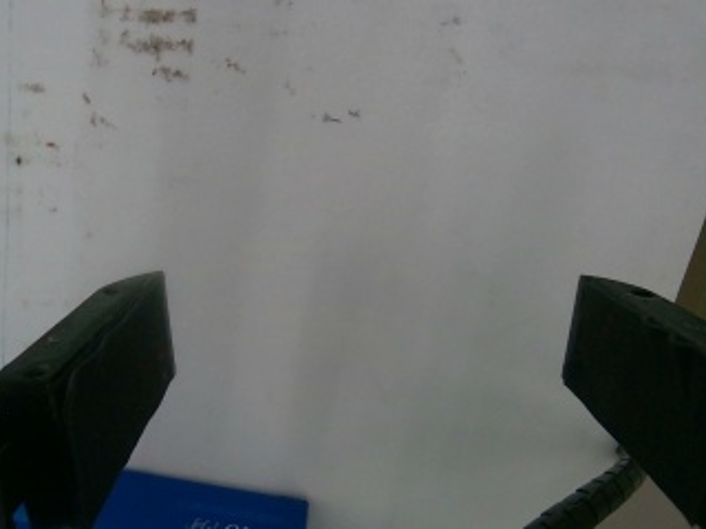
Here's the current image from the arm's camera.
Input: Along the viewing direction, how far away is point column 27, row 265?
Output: About 209 mm
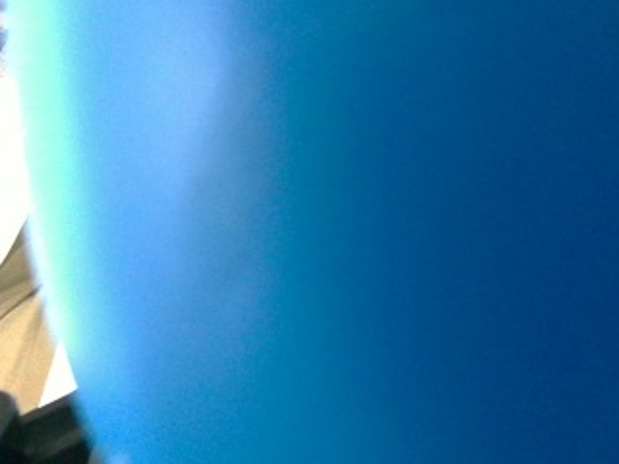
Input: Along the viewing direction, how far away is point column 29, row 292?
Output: About 337 mm
